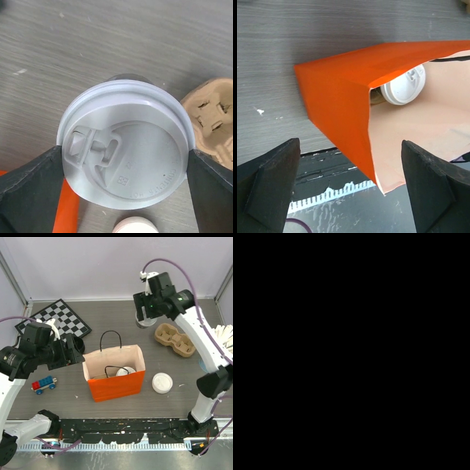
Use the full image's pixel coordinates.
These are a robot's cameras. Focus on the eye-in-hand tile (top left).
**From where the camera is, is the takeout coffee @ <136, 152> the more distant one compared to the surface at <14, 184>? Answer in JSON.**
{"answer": true}

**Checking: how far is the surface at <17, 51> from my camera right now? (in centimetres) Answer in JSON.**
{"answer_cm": 43.2}

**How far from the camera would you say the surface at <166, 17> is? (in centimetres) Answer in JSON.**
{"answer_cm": 41.6}

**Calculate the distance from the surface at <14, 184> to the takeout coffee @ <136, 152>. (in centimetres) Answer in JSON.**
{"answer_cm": 7.0}

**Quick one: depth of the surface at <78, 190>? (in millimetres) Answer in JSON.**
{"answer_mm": 148}

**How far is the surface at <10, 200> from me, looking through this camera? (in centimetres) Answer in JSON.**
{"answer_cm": 8.0}

